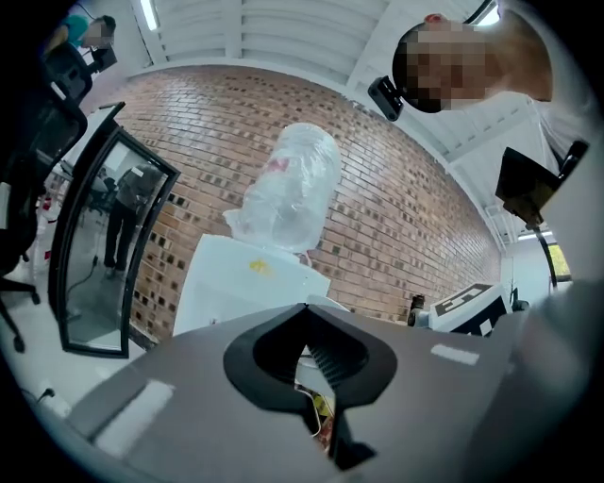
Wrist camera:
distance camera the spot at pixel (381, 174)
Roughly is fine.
Approx. 35 inches.

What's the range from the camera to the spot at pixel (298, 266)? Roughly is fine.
Approx. 11 inches.

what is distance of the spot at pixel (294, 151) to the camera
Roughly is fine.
Approx. 14 inches.

